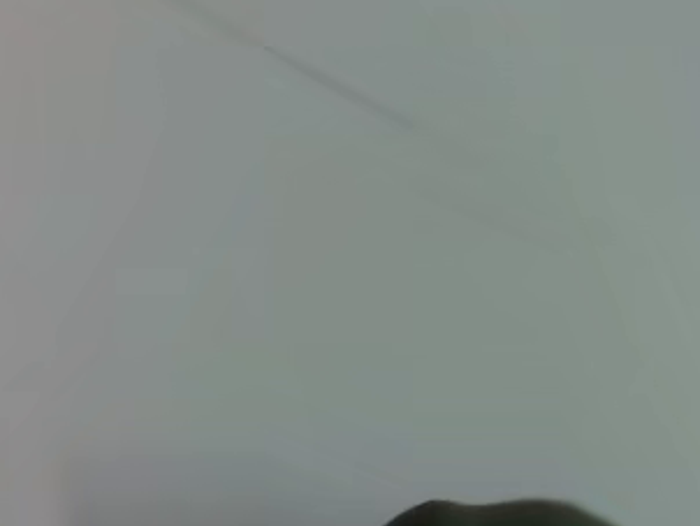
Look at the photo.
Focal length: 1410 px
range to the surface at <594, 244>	433 mm
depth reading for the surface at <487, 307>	363 mm
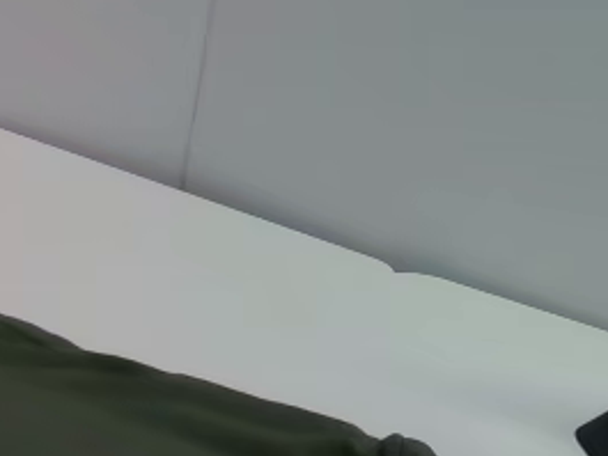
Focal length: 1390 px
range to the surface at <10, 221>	882 mm
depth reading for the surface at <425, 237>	958 mm
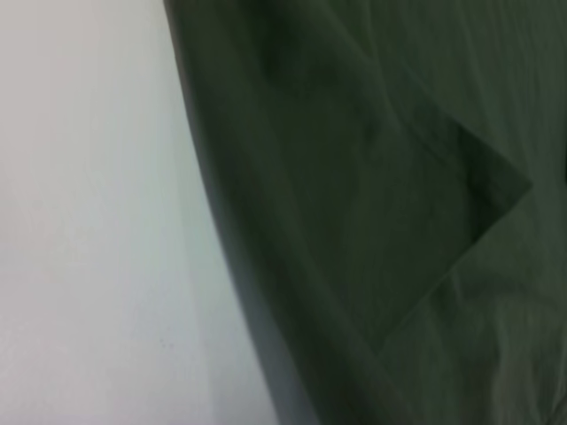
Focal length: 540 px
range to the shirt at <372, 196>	226 mm
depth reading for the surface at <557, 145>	351 mm
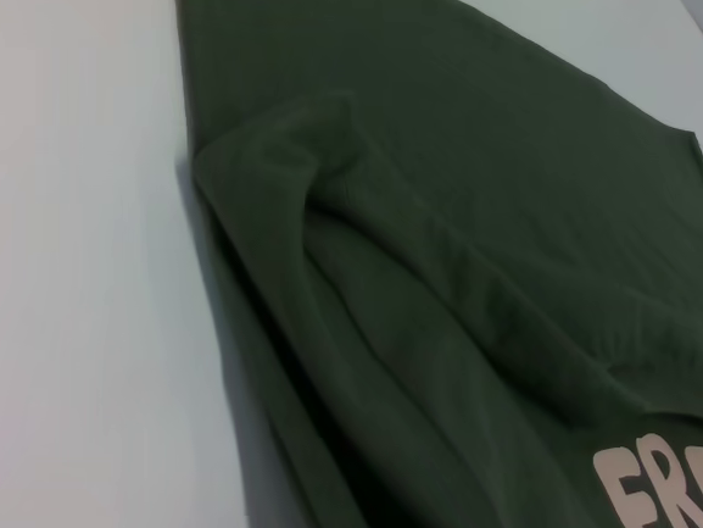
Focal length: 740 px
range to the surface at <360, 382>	247 mm
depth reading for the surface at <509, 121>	464 mm
